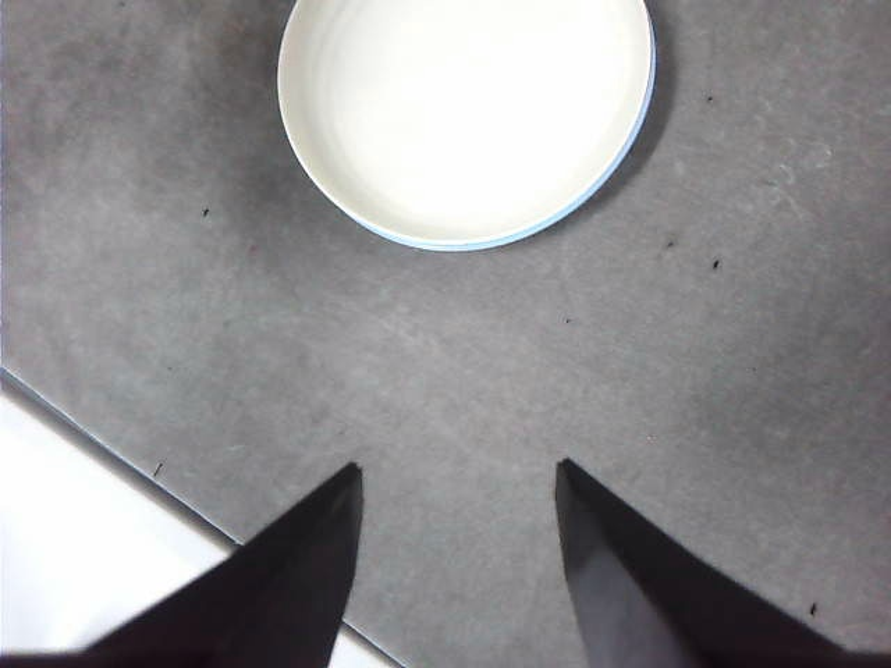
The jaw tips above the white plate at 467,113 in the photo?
no
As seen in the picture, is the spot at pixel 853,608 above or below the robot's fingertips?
below
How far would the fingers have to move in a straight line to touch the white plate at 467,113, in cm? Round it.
about 28 cm
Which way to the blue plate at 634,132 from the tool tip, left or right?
right
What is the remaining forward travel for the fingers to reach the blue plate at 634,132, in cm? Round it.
about 22 cm
